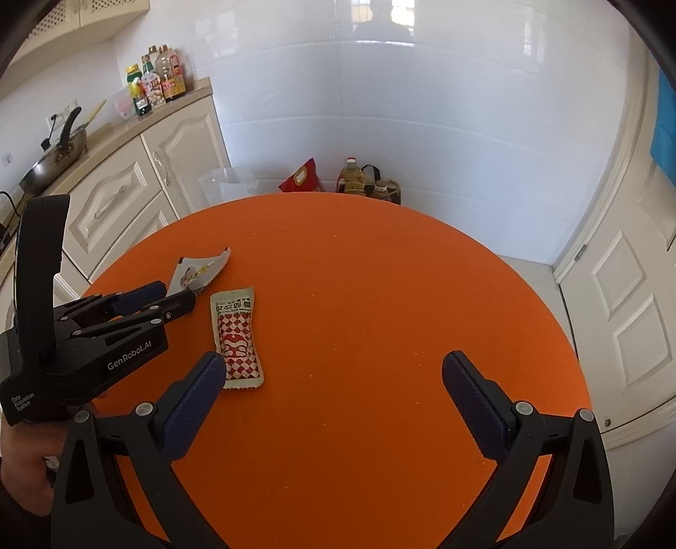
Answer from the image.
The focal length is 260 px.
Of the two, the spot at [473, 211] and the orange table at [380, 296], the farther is the spot at [473, 211].
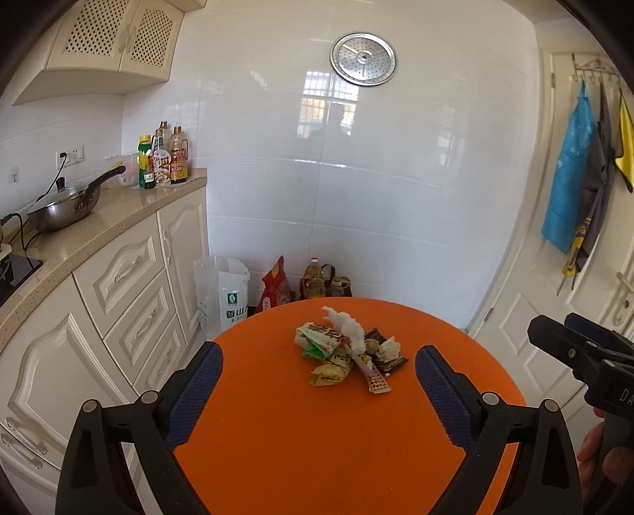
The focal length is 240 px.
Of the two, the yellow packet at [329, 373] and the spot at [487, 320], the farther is the spot at [487, 320].
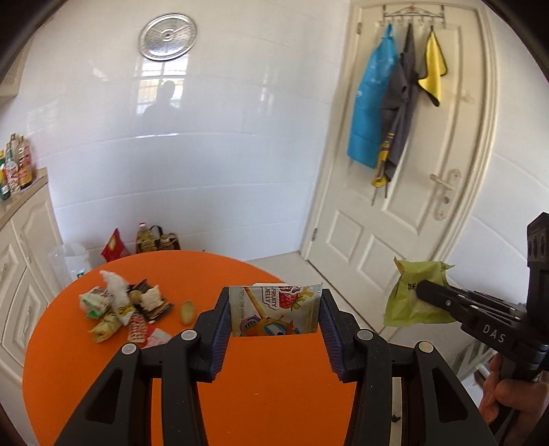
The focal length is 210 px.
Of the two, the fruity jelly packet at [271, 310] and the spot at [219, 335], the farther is the fruity jelly packet at [271, 310].
